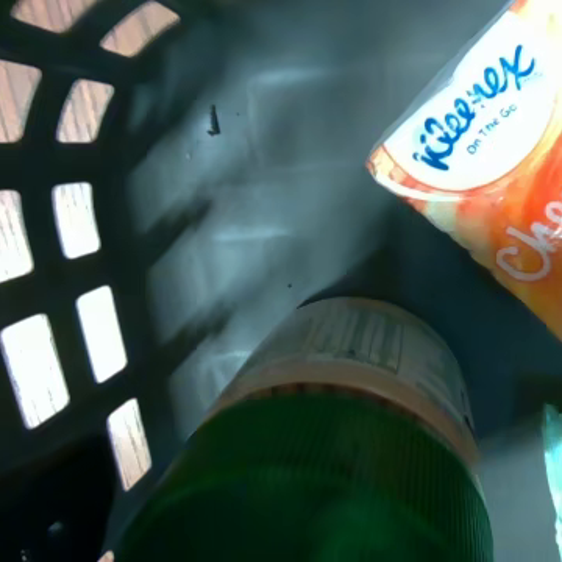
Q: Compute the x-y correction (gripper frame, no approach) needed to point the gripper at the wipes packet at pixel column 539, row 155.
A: 4.0 cm right, 5.0 cm up
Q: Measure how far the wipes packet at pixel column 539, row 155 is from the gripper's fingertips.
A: 7.3 cm
